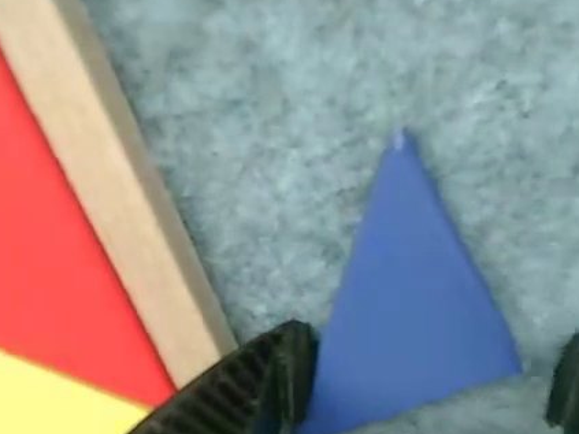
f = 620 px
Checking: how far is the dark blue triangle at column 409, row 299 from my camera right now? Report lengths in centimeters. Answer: Looks like 10.1cm.
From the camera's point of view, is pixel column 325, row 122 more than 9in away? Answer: No
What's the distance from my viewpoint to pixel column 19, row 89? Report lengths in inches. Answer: Depth: 3.5in.
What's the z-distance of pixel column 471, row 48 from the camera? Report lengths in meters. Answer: 0.089m or so.
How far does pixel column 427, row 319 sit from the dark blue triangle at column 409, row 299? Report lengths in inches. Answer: Approximately 0.2in.
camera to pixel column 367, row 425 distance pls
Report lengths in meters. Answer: That's 0.123m.
